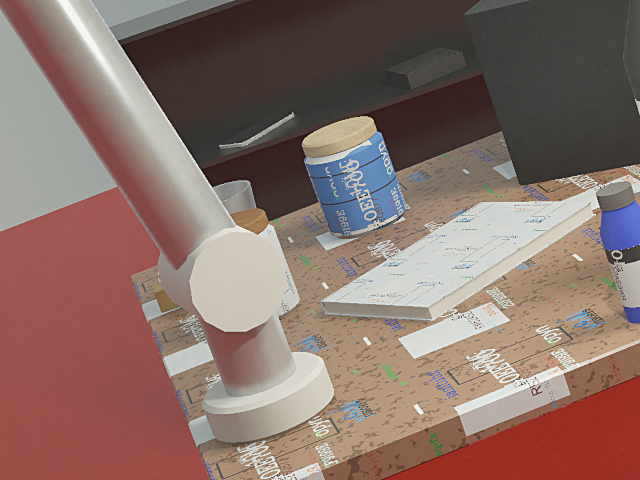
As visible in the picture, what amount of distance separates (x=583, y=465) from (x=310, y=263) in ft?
4.28

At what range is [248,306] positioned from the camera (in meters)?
1.76

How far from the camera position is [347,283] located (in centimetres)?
211.3

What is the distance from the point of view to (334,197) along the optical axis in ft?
7.34

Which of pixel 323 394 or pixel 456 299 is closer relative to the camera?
pixel 323 394

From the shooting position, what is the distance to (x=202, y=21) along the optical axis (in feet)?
13.08

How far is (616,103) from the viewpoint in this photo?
2.14 m

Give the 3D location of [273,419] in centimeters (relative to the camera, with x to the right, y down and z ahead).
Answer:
(-3.9, 15.0, 177.2)

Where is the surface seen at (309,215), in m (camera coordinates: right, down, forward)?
(-0.012, -0.028, 2.400)

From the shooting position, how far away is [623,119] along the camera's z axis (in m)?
2.14

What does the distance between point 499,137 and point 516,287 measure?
1.754 ft

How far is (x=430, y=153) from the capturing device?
13.325ft

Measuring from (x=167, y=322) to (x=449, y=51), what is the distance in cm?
181.3

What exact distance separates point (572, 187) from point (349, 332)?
1.080 ft

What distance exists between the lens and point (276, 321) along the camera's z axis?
1797mm

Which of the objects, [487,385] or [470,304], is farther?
[470,304]

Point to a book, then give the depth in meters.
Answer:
(457, 260), 2.014 meters

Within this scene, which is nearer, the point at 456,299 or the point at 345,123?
the point at 456,299
